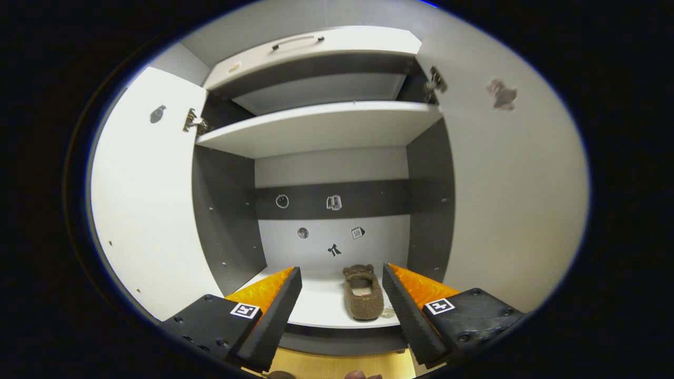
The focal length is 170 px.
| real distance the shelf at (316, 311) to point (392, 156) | 525 millimeters |
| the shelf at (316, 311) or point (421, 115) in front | point (421, 115) |
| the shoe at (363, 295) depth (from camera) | 265 millimeters |
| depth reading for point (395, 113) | 246 millimeters |
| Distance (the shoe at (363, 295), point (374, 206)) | 299 millimeters |
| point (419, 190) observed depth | 393 millimeters |
